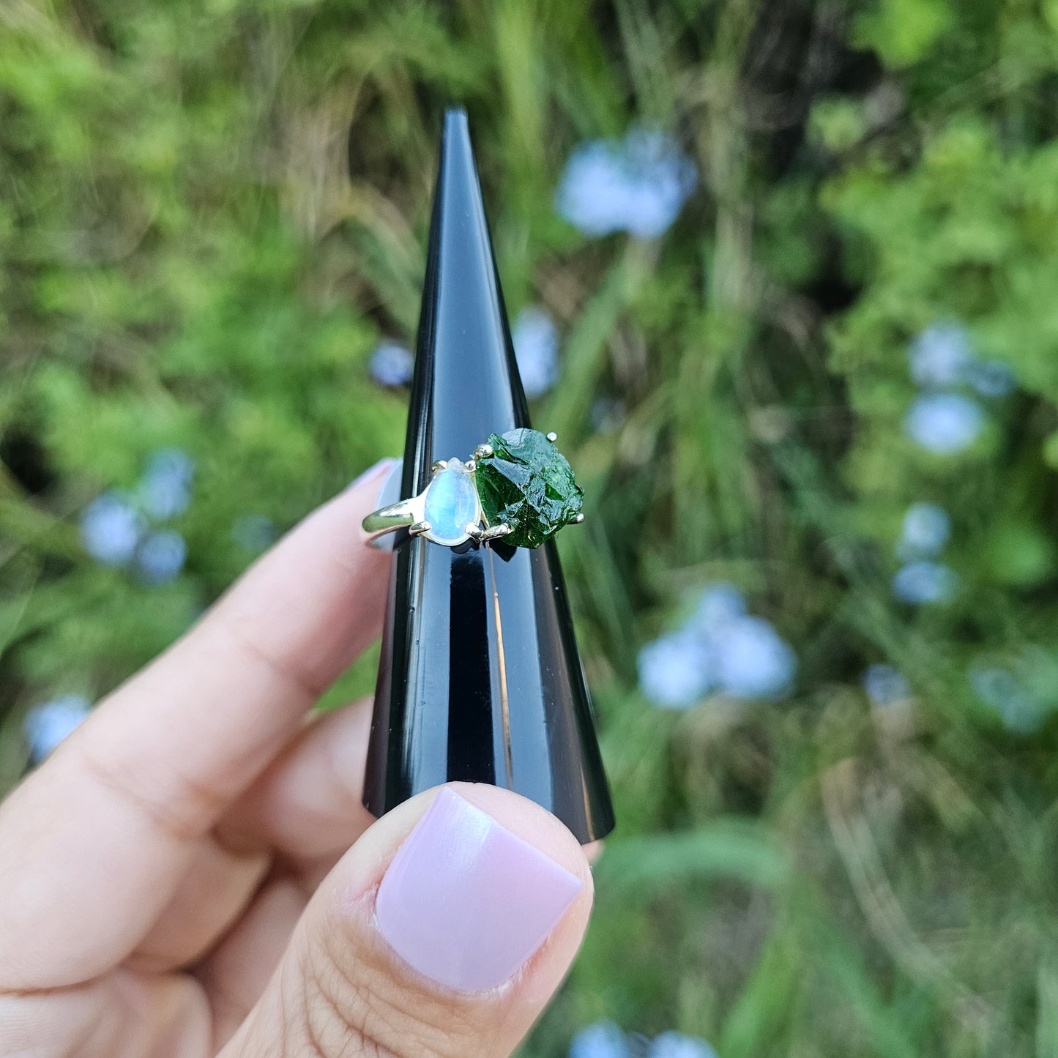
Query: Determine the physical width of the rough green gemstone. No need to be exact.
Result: 0.01 m
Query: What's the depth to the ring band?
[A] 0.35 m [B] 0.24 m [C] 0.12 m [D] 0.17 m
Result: [C]
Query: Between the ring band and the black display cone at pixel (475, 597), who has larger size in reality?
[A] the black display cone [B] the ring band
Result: [A]
